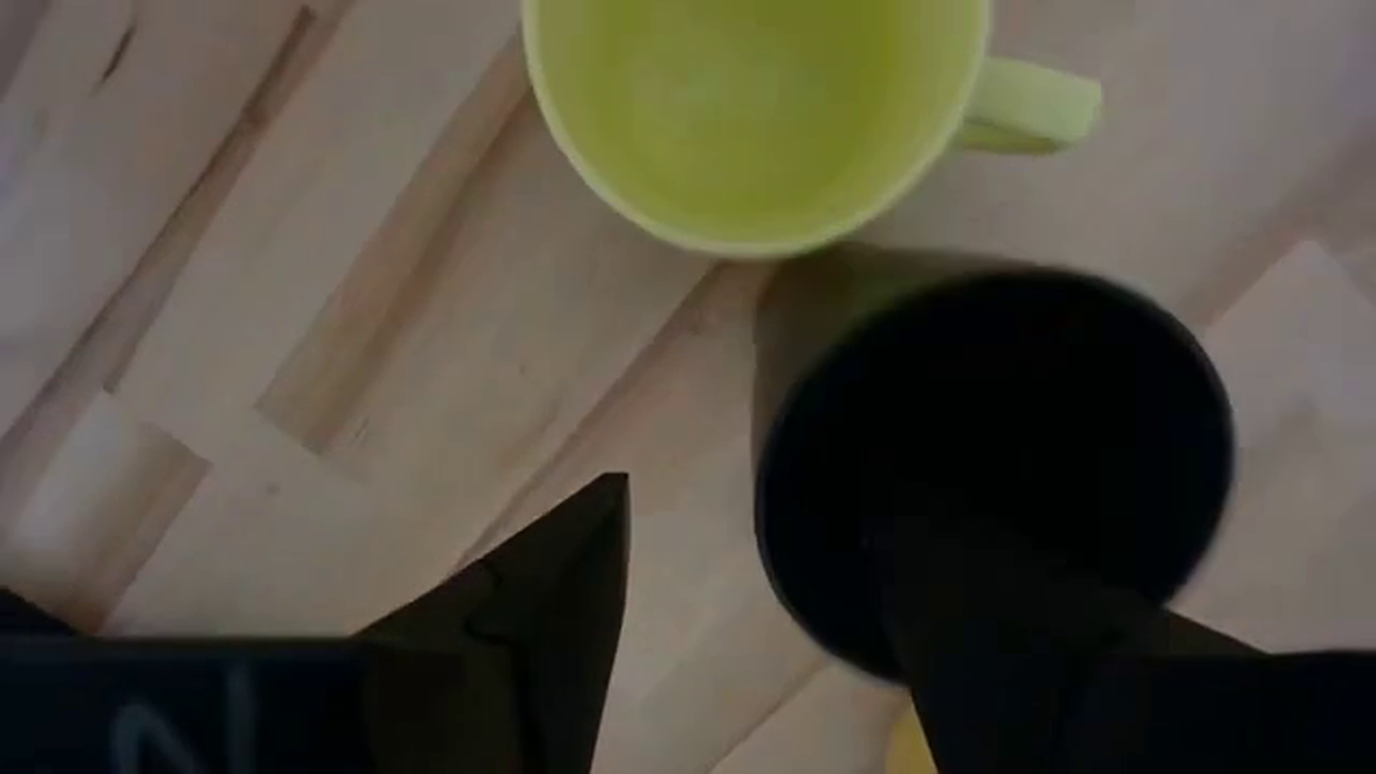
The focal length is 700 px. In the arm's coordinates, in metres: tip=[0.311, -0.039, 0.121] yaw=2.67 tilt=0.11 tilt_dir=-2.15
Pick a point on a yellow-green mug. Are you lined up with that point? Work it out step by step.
Yellow-green mug: at (753, 108)
Where the gripper would land: (719, 360)
Offset right in the picture ≈ 0.009 m
Offset up in the picture ≈ 0.079 m
Picture right, in the arm's axes = (cos(yaw), sin(yaw)) = (cos(2.67), sin(2.67)) = (-0.891, 0.454)
Picture up, in the arm's axes = (-sin(yaw), cos(yaw)) = (-0.454, -0.891)
Move = offset right * picture right + offset up * picture up = 0.009 * (-0.891, 0.454) + 0.079 * (-0.454, -0.891) = (-0.044, -0.066) m
New position = tip + move = (0.311, -0.039) + (-0.044, -0.066) = (0.267, -0.105) m
Distance to move = sqrt((-0.044)^2 + (-0.066)^2) = 0.079 m
Lined up (within 0.02 m)? 0.079 >= 0.02, so no
